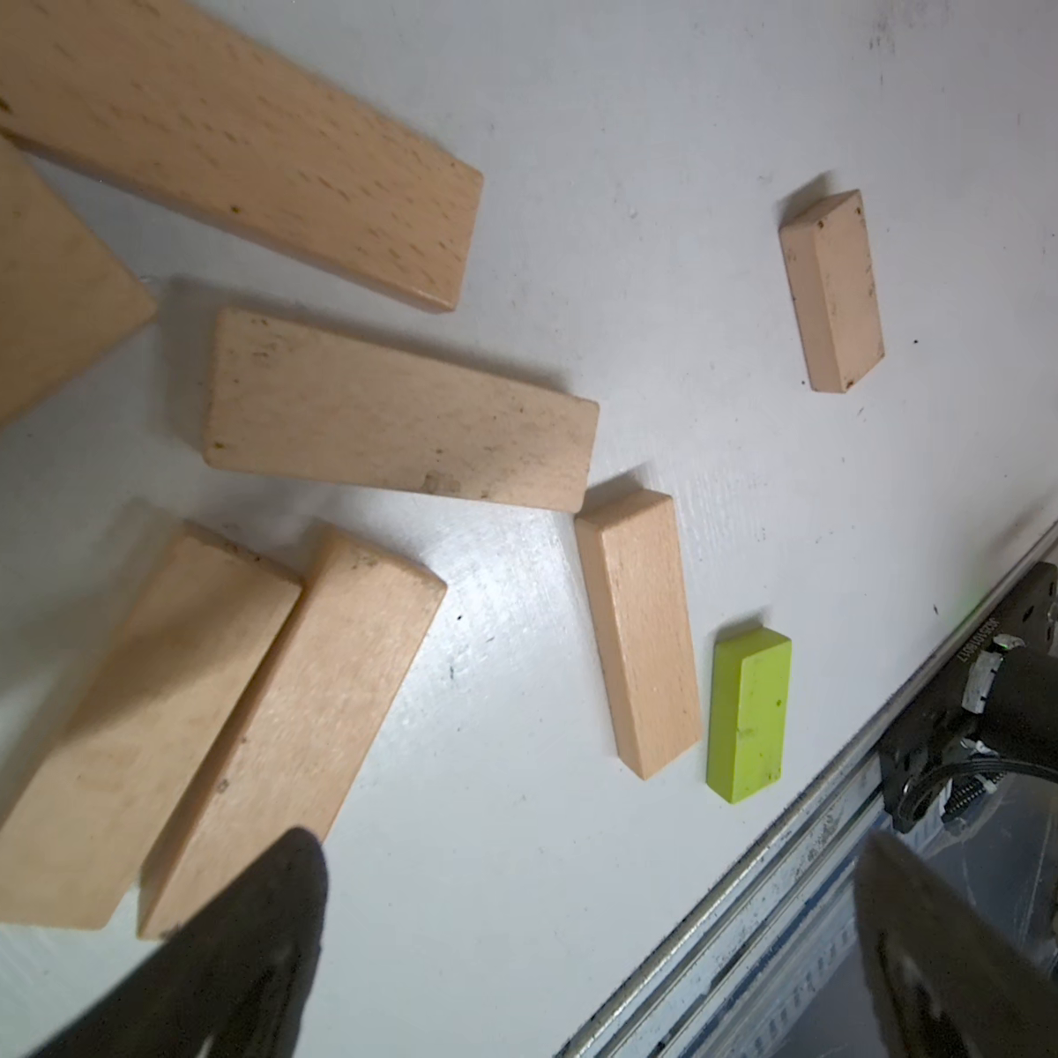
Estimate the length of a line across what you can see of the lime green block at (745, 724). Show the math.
Actual span ≈ 6.4 cm
Opposite edges: (739, 799), (755, 629)
Span in the image = √((755 − 739)² + (799 − 629)²) = 171 px
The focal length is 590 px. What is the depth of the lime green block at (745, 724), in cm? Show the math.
Depth = focal length × actual span ÷ span in the image = 590 × 6.4 ÷ 171 = 22.1 cm
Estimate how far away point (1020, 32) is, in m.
0.262
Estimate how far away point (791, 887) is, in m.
0.292
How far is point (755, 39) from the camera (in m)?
0.180
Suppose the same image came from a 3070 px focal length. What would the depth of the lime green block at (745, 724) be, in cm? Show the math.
Depth = focal length × actual span ÷ span in the image = 3070 × 6.4 ÷ 171 = 114.9 cm
